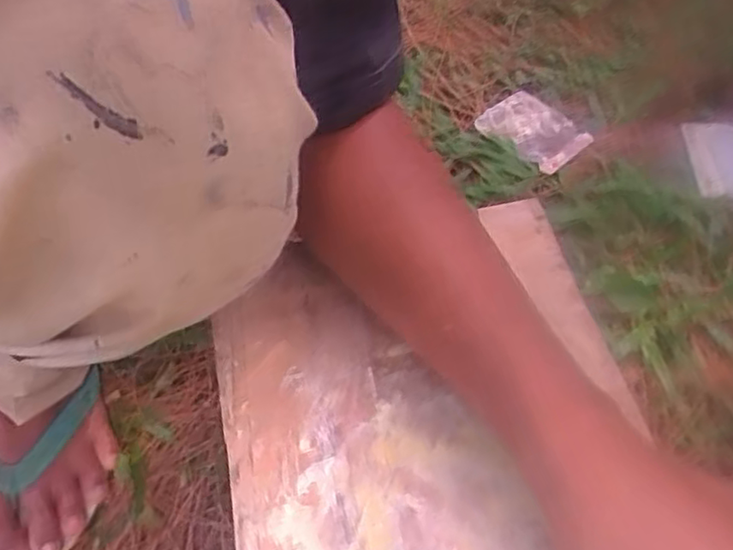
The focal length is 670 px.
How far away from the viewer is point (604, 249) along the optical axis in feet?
2.041

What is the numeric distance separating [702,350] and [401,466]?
0.378 m

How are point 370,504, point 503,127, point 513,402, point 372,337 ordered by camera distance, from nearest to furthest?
point 513,402 < point 370,504 < point 372,337 < point 503,127

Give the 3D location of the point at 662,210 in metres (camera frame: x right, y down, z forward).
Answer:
(0.290, -0.063, 0.654)

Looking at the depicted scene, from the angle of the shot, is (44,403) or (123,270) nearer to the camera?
(123,270)

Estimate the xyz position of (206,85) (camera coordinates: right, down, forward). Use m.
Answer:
(-0.045, -0.053, 0.186)

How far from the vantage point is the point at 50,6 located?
0.554 feet

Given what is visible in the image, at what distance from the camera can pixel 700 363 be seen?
0.564 metres

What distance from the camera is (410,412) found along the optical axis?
0.341 metres

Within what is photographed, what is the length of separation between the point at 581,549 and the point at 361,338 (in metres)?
0.168

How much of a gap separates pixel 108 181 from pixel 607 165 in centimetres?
60.3

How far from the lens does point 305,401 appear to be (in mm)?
348

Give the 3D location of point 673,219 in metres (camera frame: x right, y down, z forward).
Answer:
(0.294, -0.053, 0.638)

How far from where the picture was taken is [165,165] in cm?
18.4

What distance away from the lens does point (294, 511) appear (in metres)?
0.307

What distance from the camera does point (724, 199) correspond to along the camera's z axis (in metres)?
0.687

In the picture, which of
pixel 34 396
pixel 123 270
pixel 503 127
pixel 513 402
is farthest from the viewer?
pixel 503 127

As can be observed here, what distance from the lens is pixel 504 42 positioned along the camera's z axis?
2.676ft

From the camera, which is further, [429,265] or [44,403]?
[44,403]

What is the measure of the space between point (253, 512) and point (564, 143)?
55.1cm

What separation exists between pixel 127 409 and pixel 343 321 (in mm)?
232

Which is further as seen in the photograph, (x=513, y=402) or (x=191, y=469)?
(x=191, y=469)

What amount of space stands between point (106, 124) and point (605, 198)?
1.896 ft
